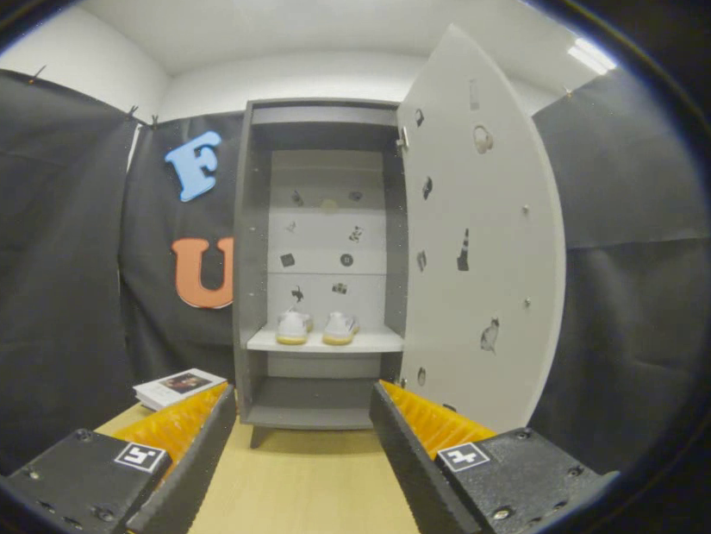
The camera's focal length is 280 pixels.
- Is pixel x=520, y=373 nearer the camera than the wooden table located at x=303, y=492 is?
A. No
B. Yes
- B
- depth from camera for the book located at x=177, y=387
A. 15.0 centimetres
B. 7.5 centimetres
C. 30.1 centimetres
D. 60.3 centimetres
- D
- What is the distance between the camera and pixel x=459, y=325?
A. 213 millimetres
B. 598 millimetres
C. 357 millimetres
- C
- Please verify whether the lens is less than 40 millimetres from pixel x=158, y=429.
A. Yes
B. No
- B
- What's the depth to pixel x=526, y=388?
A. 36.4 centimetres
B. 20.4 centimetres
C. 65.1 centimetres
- B
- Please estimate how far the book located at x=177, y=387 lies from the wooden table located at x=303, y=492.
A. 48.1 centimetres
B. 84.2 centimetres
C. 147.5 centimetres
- A
